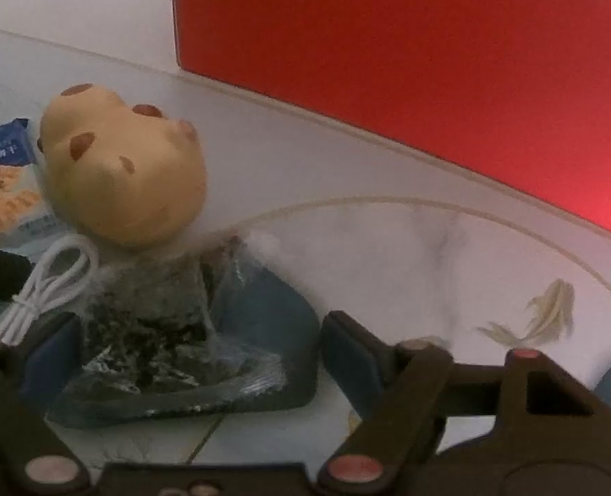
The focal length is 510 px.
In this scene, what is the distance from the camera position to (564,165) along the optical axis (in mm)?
206

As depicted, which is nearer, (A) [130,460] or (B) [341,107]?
(A) [130,460]

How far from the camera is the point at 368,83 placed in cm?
22.0

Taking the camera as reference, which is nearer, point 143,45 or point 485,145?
point 485,145

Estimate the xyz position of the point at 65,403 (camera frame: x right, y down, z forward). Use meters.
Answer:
(-0.067, 0.046, 0.131)

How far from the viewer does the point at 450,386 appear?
0.295 ft

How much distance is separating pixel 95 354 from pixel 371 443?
3.48 inches

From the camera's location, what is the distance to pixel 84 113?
0.524 feet

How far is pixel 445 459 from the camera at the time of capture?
0.062m

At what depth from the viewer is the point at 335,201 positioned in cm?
21.1

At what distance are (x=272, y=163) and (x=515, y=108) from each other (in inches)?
4.26

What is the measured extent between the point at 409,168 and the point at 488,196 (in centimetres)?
3.9

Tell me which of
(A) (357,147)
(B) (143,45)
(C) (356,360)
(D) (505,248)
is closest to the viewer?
(C) (356,360)

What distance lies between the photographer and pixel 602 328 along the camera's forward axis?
18.5cm

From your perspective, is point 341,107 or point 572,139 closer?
point 572,139

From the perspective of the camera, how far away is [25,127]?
20.6 cm

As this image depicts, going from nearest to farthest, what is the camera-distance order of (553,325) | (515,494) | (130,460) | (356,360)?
(515,494)
(356,360)
(130,460)
(553,325)

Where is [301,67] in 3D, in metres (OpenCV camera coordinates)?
(0.000, -0.083, 0.228)

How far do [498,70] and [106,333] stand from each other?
0.171 meters

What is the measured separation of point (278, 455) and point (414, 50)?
0.160 m

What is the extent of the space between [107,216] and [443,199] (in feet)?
0.458

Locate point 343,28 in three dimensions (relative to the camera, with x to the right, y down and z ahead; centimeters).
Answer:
(1.8, -9.1, 20.3)

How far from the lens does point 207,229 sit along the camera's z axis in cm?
19.4
